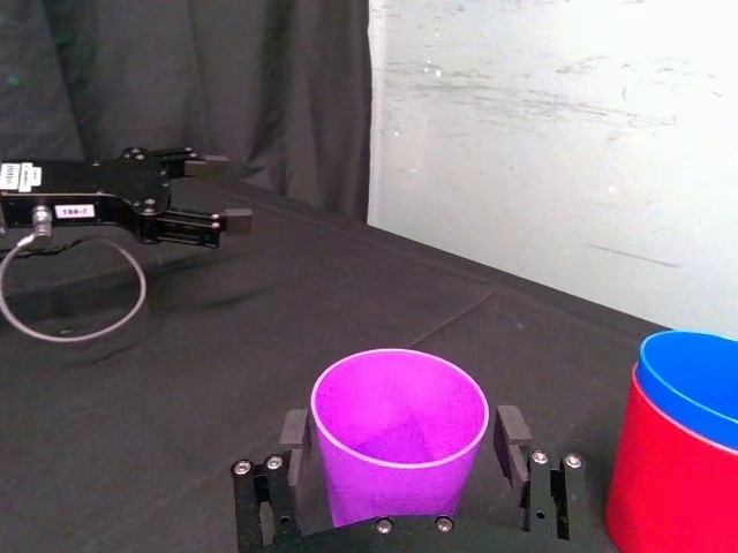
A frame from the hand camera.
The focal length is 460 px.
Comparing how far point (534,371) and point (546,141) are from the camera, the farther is point (546,141).
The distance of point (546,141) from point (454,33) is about 9.2 inches.
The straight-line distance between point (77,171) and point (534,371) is 13.4 inches.
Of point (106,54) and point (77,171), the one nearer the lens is point (77,171).
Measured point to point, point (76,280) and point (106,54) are 16.1 inches apart.
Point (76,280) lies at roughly 16.3 inches from the camera.
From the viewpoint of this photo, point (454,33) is 28.8 inches away.
